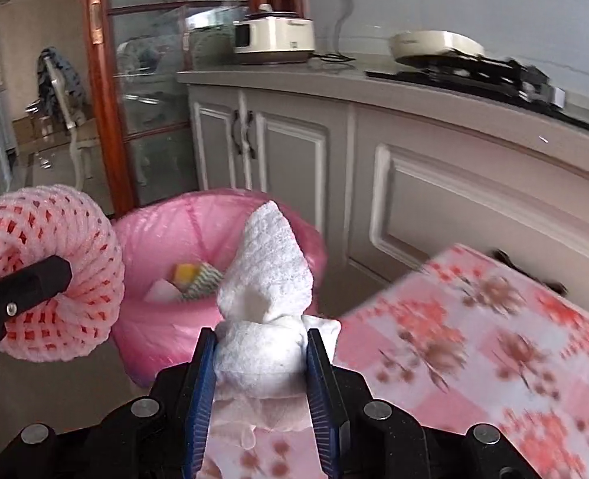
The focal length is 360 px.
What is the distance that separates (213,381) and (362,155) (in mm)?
594

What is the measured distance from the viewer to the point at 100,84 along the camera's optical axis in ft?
3.440

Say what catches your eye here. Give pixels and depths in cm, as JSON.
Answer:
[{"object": "pink liner", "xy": [165, 240], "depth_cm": 45.3}, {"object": "crumpled white paper towel", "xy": [264, 316], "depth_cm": 11.5}]

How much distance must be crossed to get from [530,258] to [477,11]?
802 millimetres

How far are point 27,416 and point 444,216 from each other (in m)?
1.217

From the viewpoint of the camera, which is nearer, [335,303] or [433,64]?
[433,64]

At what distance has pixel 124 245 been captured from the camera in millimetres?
402

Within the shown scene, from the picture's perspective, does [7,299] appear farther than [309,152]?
No

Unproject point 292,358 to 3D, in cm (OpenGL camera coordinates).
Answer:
(0.0, -3.7, -11.1)

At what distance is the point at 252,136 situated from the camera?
0.914m

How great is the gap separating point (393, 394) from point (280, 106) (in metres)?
0.668

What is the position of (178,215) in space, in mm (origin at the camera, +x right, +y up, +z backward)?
(-149, 31, -454)

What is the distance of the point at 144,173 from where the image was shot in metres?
1.353

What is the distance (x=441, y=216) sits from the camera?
0.549m

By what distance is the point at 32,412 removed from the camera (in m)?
0.810

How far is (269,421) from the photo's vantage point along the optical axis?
0.380 ft

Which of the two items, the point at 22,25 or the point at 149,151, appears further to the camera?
the point at 22,25

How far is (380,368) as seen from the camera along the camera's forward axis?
1.008 ft
